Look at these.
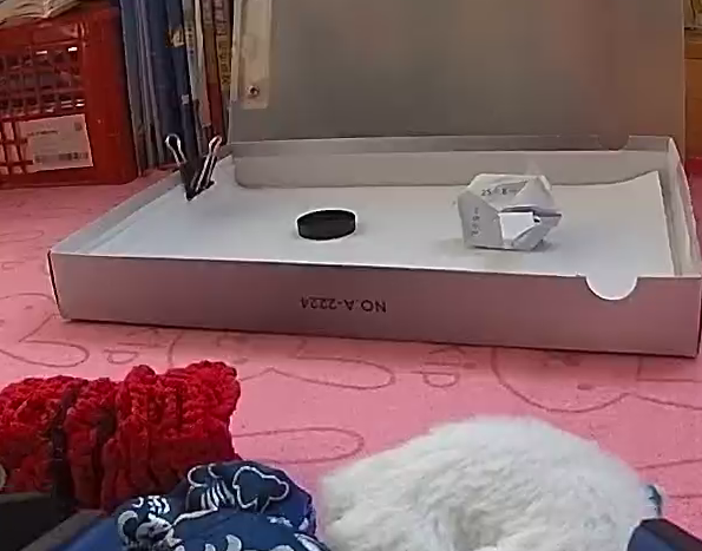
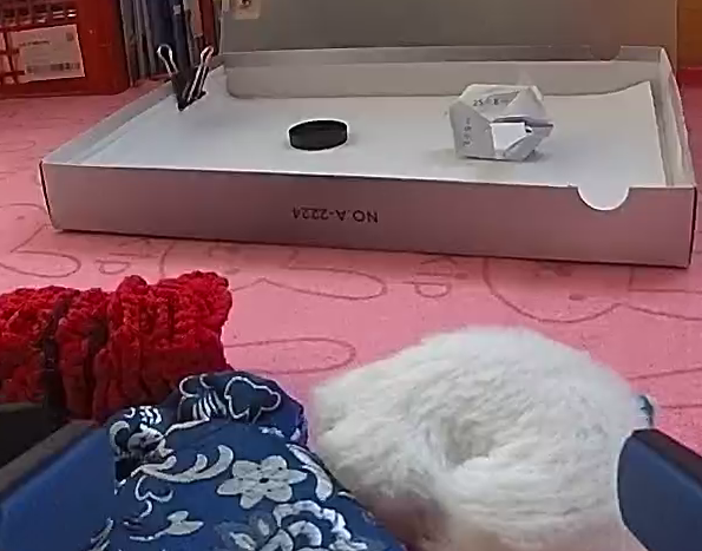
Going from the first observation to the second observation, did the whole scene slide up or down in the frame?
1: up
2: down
1
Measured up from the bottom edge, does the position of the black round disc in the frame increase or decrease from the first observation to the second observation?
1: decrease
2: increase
2
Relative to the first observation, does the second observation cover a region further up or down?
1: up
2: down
2
